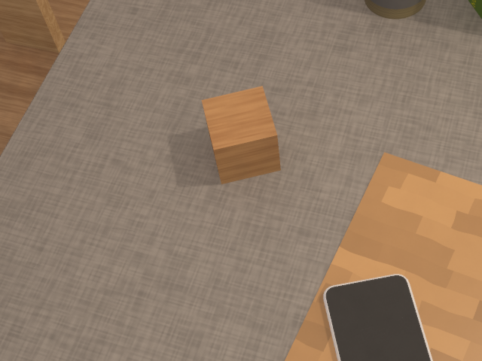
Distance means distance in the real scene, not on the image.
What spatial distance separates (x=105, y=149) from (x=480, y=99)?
1.238 ft

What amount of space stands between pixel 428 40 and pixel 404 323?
1.059ft

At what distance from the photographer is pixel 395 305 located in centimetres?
66.3

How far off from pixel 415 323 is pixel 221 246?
0.607 feet

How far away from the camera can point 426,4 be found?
2.796ft

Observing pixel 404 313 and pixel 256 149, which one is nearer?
pixel 404 313

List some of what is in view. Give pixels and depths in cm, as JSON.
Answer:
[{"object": "block", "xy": [242, 134], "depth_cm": 71.2}]

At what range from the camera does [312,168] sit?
756mm

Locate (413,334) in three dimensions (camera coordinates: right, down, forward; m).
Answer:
(0.142, 0.127, 0.648)

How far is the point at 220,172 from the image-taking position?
0.74m

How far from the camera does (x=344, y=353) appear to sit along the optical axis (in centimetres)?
64.6

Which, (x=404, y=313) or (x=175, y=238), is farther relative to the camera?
(x=175, y=238)

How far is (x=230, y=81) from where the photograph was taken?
2.698 feet

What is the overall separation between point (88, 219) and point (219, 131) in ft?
0.50

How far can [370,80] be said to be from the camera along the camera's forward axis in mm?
805

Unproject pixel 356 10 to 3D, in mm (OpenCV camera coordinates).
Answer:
(126, -186, 858)

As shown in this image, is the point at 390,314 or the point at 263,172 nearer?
the point at 390,314

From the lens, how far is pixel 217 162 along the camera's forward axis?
28.52 inches
